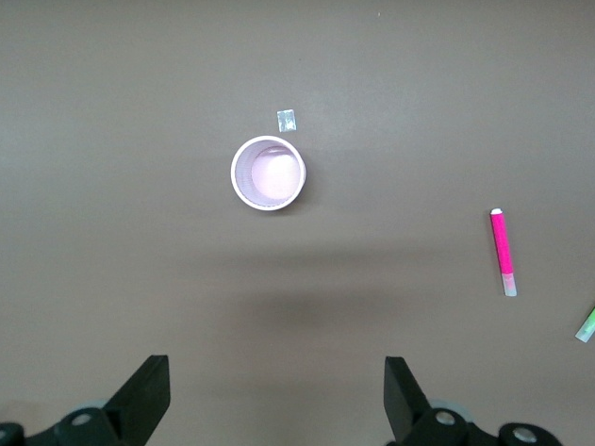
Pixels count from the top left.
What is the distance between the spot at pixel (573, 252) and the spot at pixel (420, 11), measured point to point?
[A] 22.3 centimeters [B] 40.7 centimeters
B
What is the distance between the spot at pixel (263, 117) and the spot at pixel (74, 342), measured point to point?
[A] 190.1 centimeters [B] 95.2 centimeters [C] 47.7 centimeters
C
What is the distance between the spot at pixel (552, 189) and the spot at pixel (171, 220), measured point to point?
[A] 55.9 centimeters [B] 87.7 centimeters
A
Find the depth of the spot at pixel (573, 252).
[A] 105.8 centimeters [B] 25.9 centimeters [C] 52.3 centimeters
C
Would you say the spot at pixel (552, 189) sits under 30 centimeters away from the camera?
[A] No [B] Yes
A
